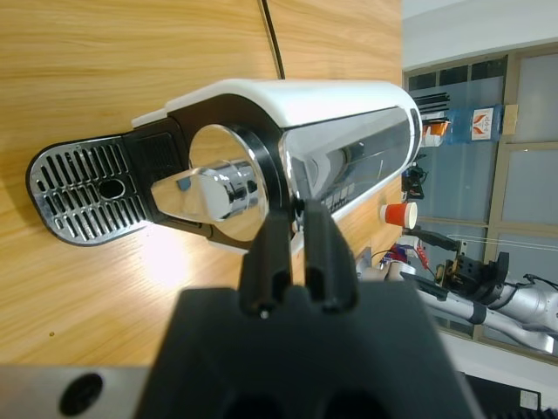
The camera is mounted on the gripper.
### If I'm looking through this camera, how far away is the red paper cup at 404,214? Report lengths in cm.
Around 74.6 cm

